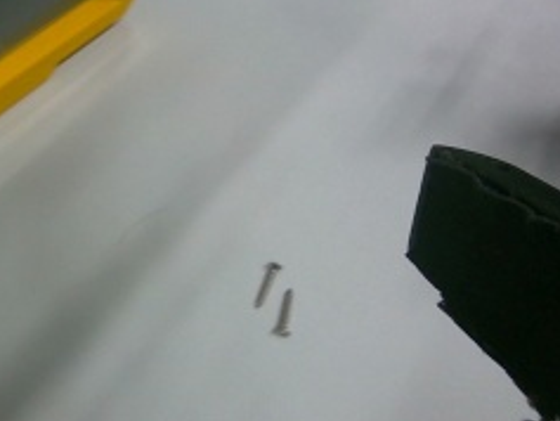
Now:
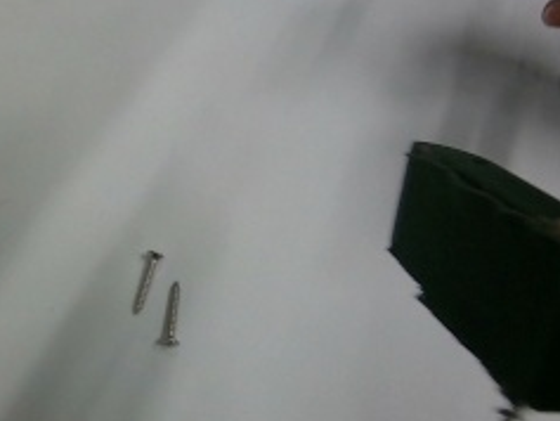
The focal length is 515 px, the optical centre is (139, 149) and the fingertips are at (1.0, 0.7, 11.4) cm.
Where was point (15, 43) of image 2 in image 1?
[175, 91]
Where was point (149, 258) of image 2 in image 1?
[269, 268]
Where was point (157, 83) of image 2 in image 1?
[281, 134]
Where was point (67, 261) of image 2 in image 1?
[207, 261]
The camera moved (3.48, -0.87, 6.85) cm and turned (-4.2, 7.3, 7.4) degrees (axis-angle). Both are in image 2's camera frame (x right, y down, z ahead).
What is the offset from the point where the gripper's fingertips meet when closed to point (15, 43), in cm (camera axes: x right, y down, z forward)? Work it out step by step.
Match in image 1: (175, 91)
Lens distortion: small
Without the rotation = (175, 91) rotated by (4.2, -7.3, -7.4) degrees = (99, 52)
Disparity in x = 99 − 15 = 84 px
Pixels from centre = 99 − 139 = -40 px
Depth = (focal length × move right − pixels from centre × move ahead) / disparity = (515 × 3.48 − (-40) × 6.85) / 84 = (1792.2 − (-274)) / 84 = 2066.2 / 84 = 24.6 cm
Right of the camera = (x − centre x) × depth / focal length = (15 − 139) × 24.6 / 515 = -5.9 cm
Down from the camera = (y − centre y) × depth / focal length = (43 − 149) × 24.6 / 515 = -5.1 cm
Offset = (right, down, depth) − fingertips = (-5.9, -5.1, 24.6) − (1.0, 0.7, 11.4) = (-6.9, -5.8, 13.2) cm
Would the fingertips close on that exact spot? no
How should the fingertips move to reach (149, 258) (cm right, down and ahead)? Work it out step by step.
Match in image 1: (269, 268)
Lens distortion: small
Without the rotation = (269, 268) rotated by (4.2, -7.3, -7.4) degrees = (211, 214)
Disparity in x = 211 − 149 = 62 px
Pixels from centre = 211 − 139 = 72 px
Depth = (focal length × move right − pixels from centre × move ahead) / disparity = (515 × 3.48 − 72 × 6.85) / 62 = (1792.2 − 493.2) / 62 = 1299 / 62 = 21.0 cm
Right of the camera = (x − centre x) × depth / focal length = (149 − 139) × 21.0 / 515 = 0.4 cm
Down from the camera = (y − centre y) × depth / focal length = (258 − 149) × 21.0 / 515 = 4.4 cm
Offset = (right, down, depth) − fingertips = (0.4, 4.4, 21.0) − (1.0, 0.7, 11.4) = (-0.6, 3.7, 9.6) cm
Would the fingertips close on that exact spot? no
